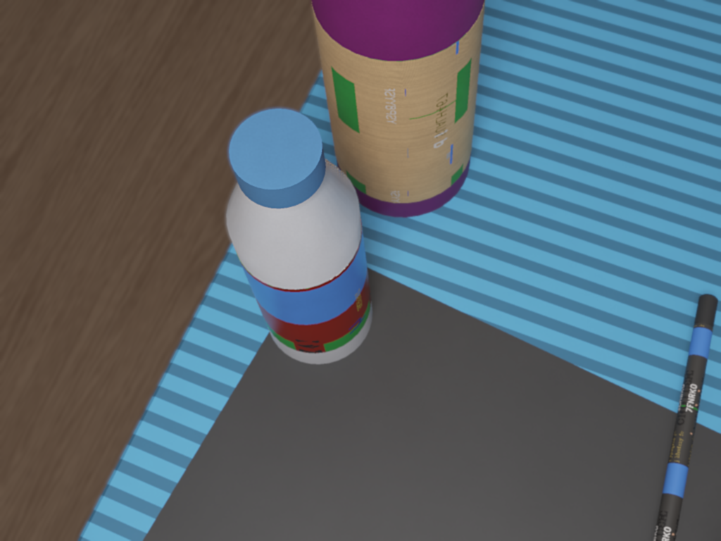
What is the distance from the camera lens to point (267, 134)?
307 millimetres

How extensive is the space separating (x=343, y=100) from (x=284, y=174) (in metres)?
0.091

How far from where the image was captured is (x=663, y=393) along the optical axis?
41.4cm

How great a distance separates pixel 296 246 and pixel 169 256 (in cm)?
118.6

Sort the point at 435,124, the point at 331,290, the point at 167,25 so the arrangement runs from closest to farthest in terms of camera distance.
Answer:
1. the point at 331,290
2. the point at 435,124
3. the point at 167,25

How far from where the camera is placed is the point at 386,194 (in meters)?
0.437

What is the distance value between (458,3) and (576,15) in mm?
193

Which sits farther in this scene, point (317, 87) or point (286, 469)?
point (317, 87)

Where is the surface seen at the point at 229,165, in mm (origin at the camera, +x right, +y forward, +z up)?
(-212, 1541, 168)

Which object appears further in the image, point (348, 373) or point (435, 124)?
point (348, 373)

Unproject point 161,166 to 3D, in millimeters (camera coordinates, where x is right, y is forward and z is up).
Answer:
(-322, 1547, 168)

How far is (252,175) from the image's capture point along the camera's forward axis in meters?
0.302

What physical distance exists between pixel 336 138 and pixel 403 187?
0.121 ft

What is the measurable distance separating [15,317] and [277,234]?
123.9cm

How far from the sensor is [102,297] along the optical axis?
1459 millimetres

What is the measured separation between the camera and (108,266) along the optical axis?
1480mm

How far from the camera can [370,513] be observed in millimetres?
400

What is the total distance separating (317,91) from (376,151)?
97 mm

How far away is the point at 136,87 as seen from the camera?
1613mm

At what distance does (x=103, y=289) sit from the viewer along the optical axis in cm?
146.5

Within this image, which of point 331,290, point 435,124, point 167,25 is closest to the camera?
point 331,290

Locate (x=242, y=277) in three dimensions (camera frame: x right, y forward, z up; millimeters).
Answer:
(-55, 448, -3)
